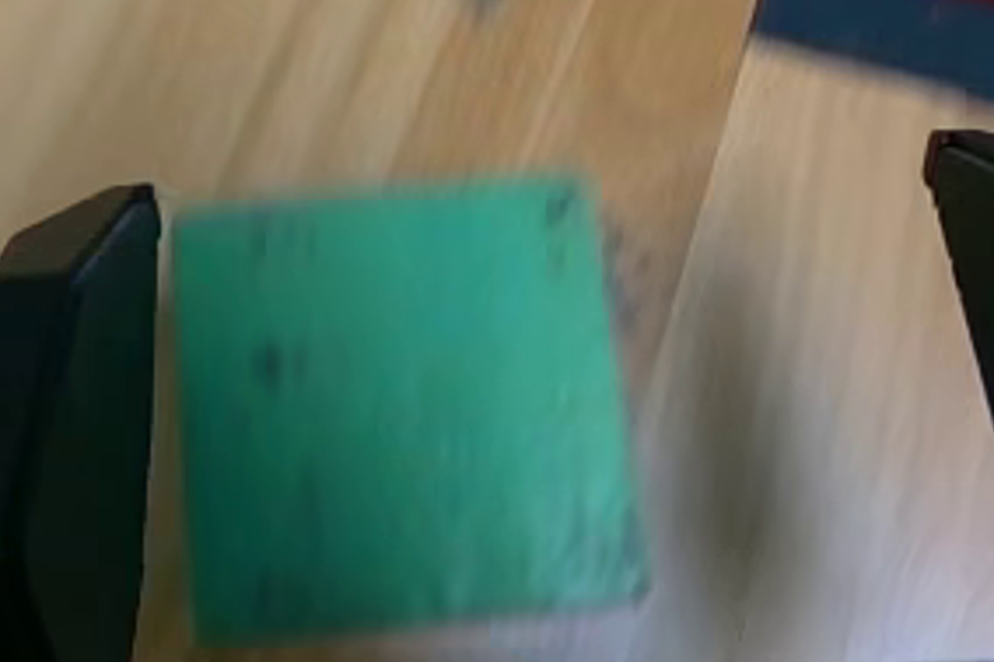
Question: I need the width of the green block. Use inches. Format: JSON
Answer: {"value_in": 1.5}

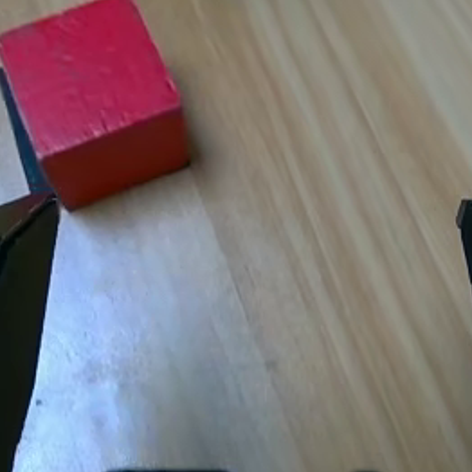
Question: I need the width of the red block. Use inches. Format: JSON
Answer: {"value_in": 1.5}

